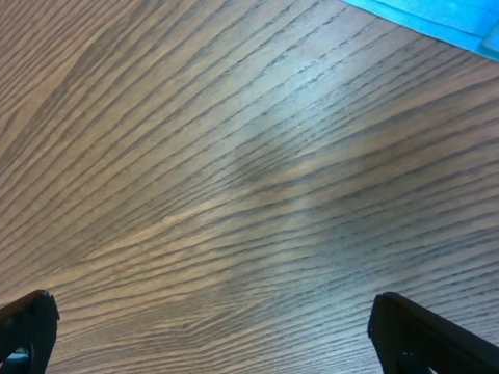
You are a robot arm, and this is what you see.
Prompt: Which way is the light-blue garment at (466,21) from the fingertips, left or right, and how far?
Response: Right: 10.8 cm.

Prompt: How much approach distance remains between the fingertips and the light-blue garment at (466,21)?
Response: 8.8 cm.

